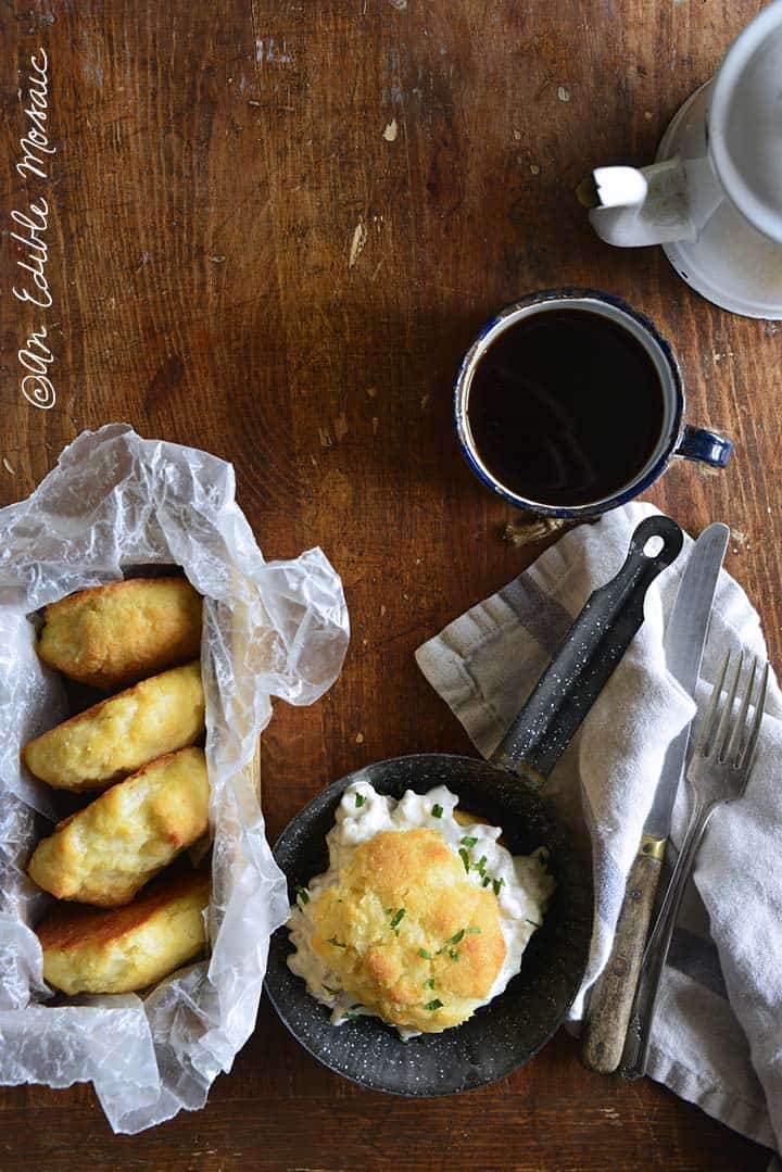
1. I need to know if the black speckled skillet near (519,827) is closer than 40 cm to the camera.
No
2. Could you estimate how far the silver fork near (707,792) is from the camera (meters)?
The camera is 0.689 m from the silver fork near (707,792).
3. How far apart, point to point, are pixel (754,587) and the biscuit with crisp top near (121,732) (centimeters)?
I'd say 27.3 cm.
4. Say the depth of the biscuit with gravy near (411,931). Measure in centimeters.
Roughly 64.0 cm from the viewpoint.
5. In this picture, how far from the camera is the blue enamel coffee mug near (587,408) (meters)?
It's roughly 0.677 m from the lens.
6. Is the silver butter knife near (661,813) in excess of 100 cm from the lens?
No
